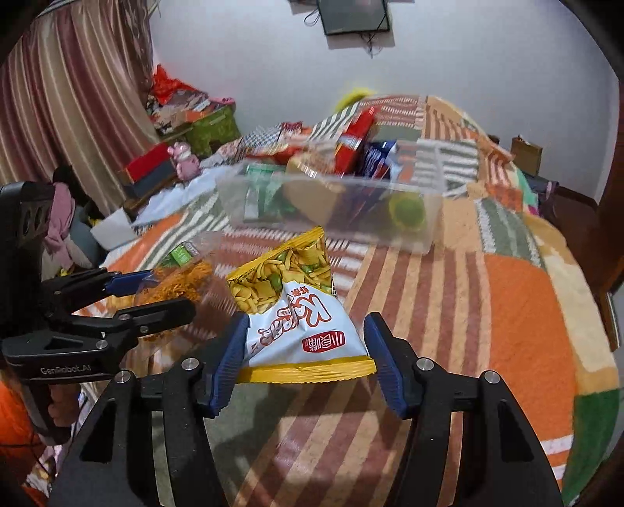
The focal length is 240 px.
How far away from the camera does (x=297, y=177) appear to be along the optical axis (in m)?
0.23

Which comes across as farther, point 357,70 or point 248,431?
point 357,70

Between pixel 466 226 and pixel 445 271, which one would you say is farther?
pixel 466 226

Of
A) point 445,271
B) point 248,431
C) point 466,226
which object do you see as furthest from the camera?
point 466,226

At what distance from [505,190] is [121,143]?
2.06 m

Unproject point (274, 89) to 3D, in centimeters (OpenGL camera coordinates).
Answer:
(-21.8, 122.0, -141.4)

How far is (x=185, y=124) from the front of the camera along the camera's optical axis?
130.4cm

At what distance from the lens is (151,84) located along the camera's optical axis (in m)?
1.37

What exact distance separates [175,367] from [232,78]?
2018mm

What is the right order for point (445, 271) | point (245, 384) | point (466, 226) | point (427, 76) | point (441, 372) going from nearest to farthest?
1. point (441, 372)
2. point (245, 384)
3. point (445, 271)
4. point (466, 226)
5. point (427, 76)

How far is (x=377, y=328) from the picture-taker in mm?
102

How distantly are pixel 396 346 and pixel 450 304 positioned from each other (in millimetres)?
115

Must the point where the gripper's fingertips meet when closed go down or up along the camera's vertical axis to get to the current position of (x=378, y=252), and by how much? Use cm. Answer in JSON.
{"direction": "up", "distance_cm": 4.3}

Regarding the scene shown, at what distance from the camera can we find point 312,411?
0.418ft

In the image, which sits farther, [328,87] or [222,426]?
[328,87]

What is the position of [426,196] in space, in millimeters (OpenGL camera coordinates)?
(101, 52, -177)

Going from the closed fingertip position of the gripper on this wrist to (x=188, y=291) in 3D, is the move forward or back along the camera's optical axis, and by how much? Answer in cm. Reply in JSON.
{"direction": "forward", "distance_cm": 1.9}

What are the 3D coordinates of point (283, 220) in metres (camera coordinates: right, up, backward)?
(-0.024, 0.044, -0.273)

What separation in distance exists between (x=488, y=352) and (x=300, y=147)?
29.3 centimetres

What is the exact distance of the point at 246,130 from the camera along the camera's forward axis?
1742 mm

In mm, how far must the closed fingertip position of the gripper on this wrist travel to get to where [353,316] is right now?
63

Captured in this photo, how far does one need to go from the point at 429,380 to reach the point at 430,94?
5.400 ft

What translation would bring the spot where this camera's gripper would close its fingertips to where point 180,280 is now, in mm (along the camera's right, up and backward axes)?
(-85, 22, -19)

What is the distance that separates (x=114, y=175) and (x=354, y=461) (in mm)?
1899

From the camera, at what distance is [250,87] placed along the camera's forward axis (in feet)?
4.73

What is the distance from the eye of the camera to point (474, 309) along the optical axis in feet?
0.52

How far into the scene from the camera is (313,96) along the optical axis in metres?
1.38
